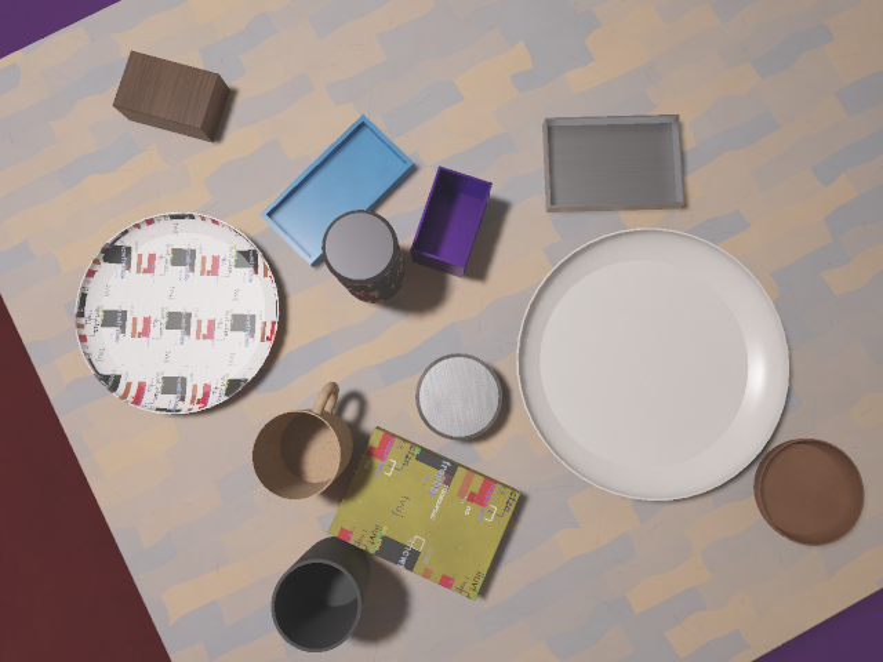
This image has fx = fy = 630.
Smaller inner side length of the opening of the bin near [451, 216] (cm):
5.0
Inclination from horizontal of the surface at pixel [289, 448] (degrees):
1
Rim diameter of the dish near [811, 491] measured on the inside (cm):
9.9
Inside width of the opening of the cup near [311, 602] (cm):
7.1
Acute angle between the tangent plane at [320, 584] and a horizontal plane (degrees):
0
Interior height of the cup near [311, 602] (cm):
9.5
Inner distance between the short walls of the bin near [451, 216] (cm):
8.3
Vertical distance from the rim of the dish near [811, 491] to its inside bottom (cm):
2.0
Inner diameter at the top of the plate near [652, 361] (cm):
26.5
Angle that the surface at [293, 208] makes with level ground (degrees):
0
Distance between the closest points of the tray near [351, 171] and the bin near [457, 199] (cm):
3.2
